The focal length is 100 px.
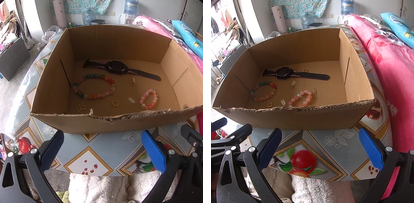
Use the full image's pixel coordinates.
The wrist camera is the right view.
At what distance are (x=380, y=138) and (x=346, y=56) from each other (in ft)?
0.595

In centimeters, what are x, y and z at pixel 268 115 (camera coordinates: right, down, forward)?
(-5.6, 1.8, 11.1)

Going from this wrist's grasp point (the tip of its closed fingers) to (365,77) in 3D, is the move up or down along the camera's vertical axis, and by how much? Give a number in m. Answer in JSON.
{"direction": "up", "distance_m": 0.065}

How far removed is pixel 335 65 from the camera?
0.861 feet

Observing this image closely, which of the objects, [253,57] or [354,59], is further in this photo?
[253,57]

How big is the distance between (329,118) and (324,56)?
215 mm

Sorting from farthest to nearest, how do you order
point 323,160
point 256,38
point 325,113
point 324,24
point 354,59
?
1. point 324,24
2. point 256,38
3. point 323,160
4. point 354,59
5. point 325,113

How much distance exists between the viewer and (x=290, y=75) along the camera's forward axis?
10.22 inches

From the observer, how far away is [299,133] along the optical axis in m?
0.183

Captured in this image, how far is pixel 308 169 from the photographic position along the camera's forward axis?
145 mm

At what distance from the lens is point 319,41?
0.217 m

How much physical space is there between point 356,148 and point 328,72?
20.0 cm

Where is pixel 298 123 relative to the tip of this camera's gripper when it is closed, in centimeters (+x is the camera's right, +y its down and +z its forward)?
(-3.4, -0.5, 1.0)

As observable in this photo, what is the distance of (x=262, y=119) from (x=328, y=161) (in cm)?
13.3

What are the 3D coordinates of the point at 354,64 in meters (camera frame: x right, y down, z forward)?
(0.063, -0.056, 0.129)

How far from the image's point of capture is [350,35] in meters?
0.355

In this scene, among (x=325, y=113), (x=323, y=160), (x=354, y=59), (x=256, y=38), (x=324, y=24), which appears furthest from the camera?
(x=324, y=24)

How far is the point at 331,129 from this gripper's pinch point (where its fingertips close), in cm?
4.7

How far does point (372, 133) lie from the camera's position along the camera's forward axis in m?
0.156

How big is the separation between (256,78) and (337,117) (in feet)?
1.019

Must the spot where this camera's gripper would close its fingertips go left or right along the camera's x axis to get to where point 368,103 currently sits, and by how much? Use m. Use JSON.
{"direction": "right", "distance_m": 0.039}

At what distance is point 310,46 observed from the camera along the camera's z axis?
235 mm

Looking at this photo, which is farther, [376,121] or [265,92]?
[265,92]

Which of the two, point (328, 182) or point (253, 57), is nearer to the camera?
point (328, 182)

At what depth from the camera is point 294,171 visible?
146 millimetres

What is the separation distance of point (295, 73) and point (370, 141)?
245 millimetres

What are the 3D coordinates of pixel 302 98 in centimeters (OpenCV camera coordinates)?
(-2.4, -0.6, 22.0)
